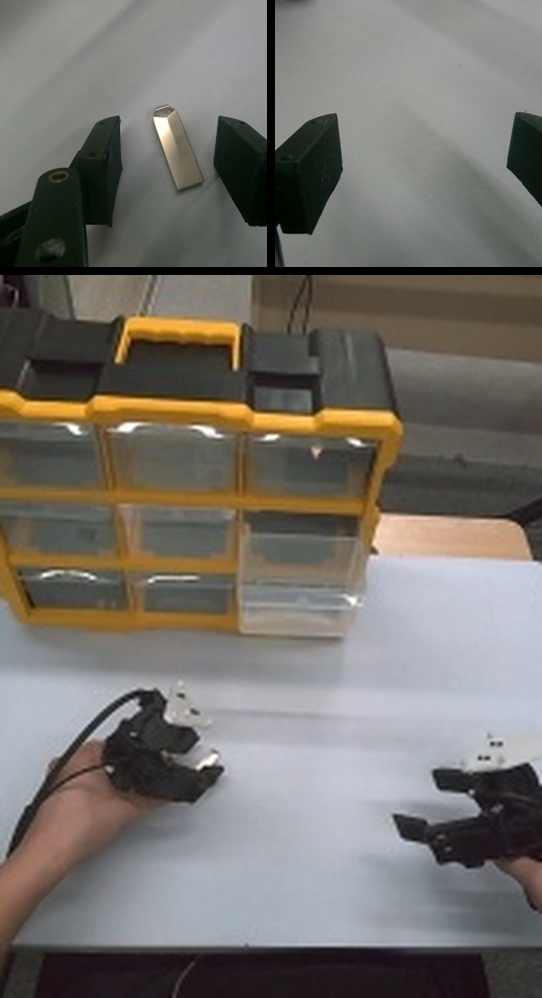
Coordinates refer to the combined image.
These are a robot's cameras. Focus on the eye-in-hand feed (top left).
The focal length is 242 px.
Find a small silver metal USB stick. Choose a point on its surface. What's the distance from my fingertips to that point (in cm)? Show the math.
Where the fingertips would meet: at (166, 137), depth: about 11.2 cm
Small silver metal USB stick: at (177, 147), depth: about 10.9 cm
Ahead = object depth - fingertip depth = 10.9 - 11.2 = -0.3 cm
Right of the fingertips: about 0.5 cm
Down from the fingertips: about 0.4 cm
Straight-line distance = sqrt(ahead^2 + right^2 + down^2) = sqrt((-0.3)^2 + 0.5^2 + 0.4^2) = 0.7 cm
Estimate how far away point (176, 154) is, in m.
0.108
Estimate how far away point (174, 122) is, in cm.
11.2
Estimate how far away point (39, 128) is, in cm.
11.4
